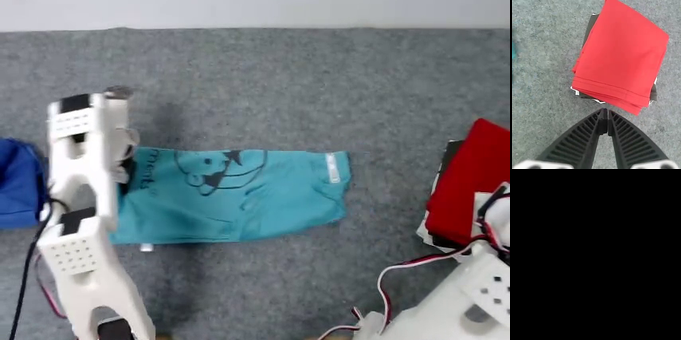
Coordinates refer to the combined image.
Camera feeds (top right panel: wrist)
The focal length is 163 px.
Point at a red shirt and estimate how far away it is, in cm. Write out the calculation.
Position in the image: (621, 54)
Endpoints: (608, 103), (637, 11)
Size in pixels = √((637 − 608)² + (103 − 11)²) = 96 px
Physical size ≈ 17.8 cm
Distance = focal length × physical size / size in pixels = 163 × 17.8 / 96 = 30.2 cm
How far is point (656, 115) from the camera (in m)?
0.368
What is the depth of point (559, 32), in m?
0.315
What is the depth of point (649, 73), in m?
0.306
